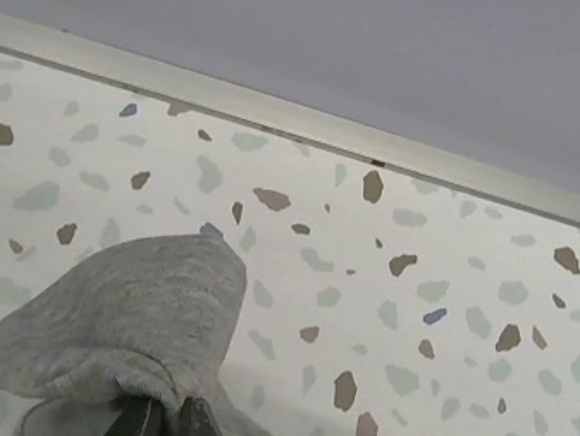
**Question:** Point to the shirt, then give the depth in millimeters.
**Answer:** 121,330, 164 millimetres

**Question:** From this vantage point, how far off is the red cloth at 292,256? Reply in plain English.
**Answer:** I'd need a view that shows the red cloth, and this one doesn't.

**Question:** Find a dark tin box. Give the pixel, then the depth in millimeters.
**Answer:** This photo doesn't show any dark tin box.

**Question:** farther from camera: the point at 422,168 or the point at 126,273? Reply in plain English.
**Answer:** My answer is the point at 422,168.

